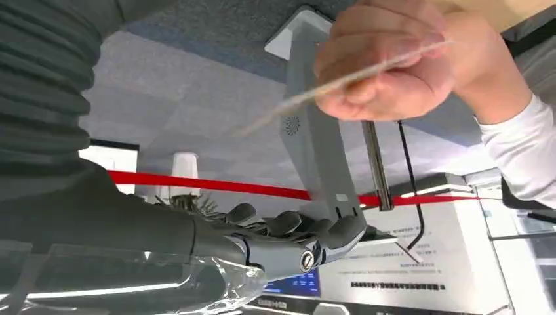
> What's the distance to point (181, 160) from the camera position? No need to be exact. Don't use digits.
Two hundred ninety centimetres.
